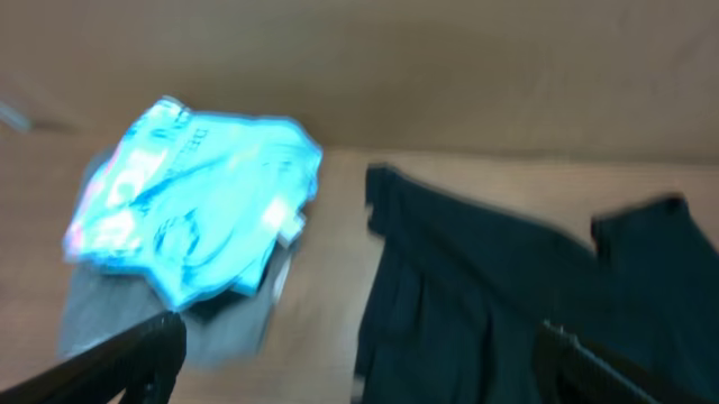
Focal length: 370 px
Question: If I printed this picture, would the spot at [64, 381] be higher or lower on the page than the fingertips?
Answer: Lower

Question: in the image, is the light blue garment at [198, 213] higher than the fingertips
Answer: Yes

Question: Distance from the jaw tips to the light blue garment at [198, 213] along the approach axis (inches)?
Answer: 9.9 inches

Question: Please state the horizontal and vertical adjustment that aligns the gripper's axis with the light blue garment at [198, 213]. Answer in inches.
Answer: Left by 6.4 inches / down by 3.9 inches

